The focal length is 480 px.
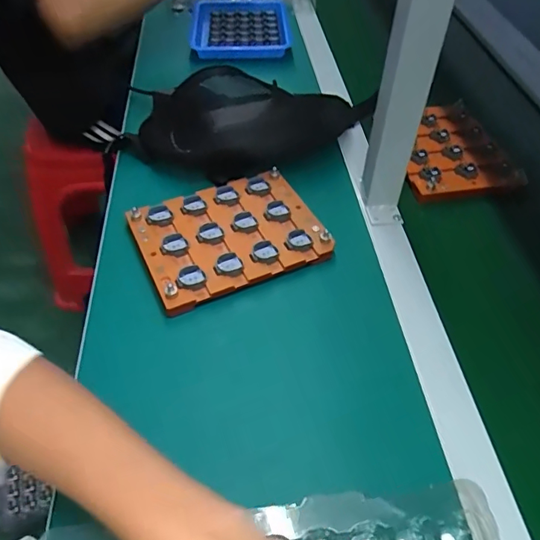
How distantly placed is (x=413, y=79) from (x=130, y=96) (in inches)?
19.11

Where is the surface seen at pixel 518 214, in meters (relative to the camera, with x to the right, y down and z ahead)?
(0.322, -0.072, 0.629)

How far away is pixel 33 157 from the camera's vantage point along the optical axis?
1.050 meters

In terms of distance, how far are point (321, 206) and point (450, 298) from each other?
219 millimetres

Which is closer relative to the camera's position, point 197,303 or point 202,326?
point 197,303

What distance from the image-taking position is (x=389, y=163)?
53.8 cm

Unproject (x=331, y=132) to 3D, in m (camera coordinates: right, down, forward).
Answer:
(0.082, -0.183, 0.641)

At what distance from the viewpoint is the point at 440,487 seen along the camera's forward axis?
1.120 ft

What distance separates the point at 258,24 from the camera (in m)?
0.949

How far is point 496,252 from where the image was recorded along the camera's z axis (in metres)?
0.624

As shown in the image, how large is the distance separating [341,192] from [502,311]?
27.6cm

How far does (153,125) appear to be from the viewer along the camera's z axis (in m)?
0.641

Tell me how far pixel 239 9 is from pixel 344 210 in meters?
0.622

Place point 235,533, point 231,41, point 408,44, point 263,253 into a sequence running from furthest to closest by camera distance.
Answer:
point 231,41
point 263,253
point 408,44
point 235,533

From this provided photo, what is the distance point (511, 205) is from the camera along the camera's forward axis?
2.063ft

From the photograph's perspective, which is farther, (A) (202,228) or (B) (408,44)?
(A) (202,228)

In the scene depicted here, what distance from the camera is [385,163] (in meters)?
0.537

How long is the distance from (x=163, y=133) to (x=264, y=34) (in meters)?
0.404

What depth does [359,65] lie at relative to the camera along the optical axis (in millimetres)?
1177

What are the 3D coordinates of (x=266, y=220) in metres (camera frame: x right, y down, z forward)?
(-0.004, -0.055, 0.544)

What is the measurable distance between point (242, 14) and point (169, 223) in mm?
623

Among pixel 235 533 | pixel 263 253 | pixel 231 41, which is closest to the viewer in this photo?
pixel 235 533
